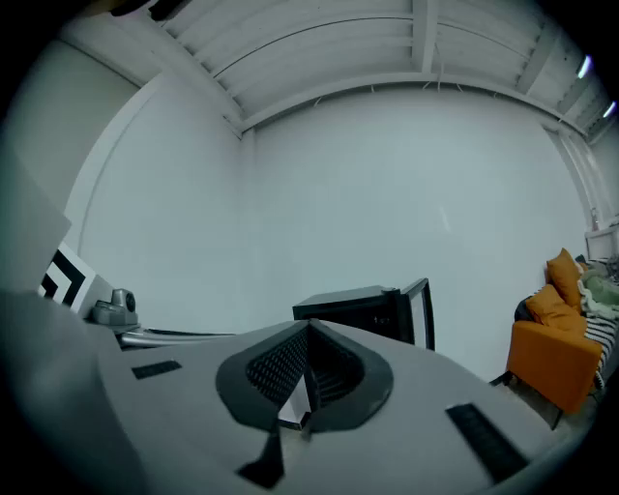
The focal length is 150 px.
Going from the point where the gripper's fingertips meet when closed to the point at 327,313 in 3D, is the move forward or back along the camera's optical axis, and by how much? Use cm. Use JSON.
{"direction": "forward", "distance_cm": 37.1}

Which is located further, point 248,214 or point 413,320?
point 248,214

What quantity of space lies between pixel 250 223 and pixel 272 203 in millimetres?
214

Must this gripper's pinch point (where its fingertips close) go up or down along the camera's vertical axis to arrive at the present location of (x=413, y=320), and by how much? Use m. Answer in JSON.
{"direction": "down", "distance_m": 0.167}

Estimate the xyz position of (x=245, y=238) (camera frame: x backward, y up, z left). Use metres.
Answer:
(-1.005, 0.061, 0.480)

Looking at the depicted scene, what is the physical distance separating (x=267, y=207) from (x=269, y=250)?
1.066ft

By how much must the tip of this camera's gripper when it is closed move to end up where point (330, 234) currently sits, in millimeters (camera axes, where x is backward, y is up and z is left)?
(-757, 127, -120)

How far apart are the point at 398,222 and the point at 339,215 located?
347mm

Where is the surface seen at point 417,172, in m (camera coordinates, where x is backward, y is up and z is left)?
(-0.749, 0.471, -0.671)

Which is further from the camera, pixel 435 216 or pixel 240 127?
pixel 240 127

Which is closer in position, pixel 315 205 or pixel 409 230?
pixel 409 230

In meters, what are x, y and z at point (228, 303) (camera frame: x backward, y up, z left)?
(-0.826, -0.360, 0.526)

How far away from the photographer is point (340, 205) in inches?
34.18

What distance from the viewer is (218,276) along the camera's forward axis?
806 mm

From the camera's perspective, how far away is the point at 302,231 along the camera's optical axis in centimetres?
91.9

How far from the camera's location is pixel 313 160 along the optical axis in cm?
97.2

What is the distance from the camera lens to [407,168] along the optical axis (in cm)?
77.1

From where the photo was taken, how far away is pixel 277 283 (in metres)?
0.92

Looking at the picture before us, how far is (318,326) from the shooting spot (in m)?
0.09

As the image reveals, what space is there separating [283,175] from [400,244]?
3.036 ft

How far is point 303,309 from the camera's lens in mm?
496

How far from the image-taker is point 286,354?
2.85 inches

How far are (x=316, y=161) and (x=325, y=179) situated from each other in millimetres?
173

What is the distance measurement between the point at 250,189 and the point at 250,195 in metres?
0.06

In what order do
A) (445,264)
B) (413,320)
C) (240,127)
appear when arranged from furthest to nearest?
(240,127), (445,264), (413,320)

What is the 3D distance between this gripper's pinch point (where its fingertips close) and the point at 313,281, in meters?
0.76

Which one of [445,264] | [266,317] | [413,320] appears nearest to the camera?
[413,320]
